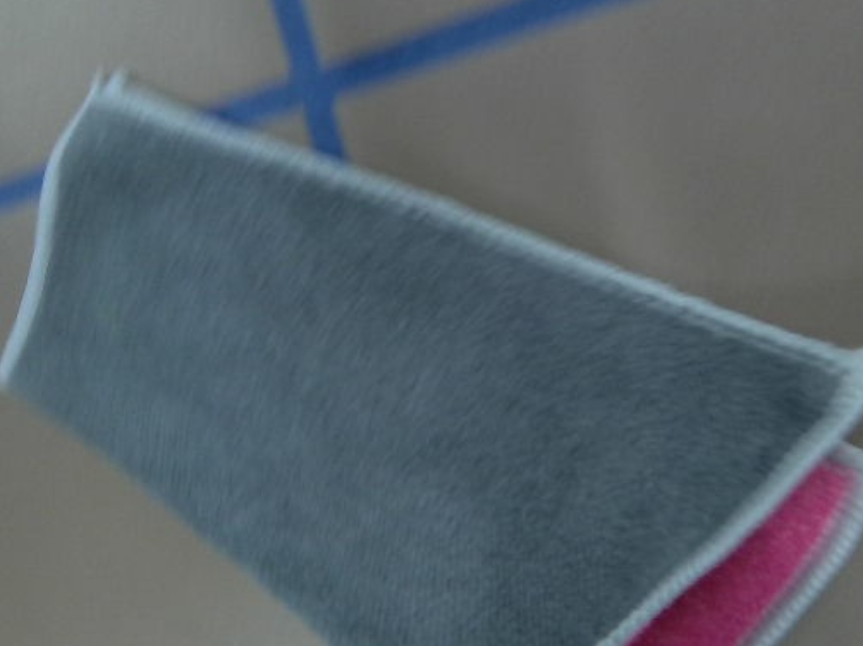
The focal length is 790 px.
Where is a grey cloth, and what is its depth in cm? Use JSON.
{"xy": [470, 438], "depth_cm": 22.5}
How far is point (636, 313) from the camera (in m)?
0.206
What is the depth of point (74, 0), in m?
0.251
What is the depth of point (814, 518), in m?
0.197
